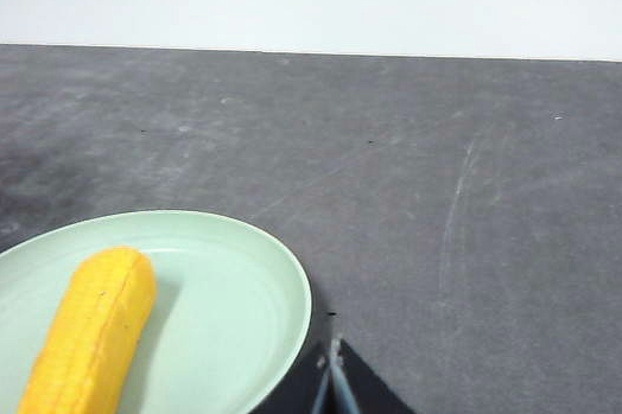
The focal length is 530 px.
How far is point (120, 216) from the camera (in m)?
0.36
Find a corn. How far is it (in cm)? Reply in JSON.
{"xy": [84, 354], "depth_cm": 23.8}
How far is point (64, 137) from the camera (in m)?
0.52
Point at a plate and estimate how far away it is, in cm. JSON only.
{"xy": [261, 312], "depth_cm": 30.7}
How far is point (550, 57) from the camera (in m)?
0.72
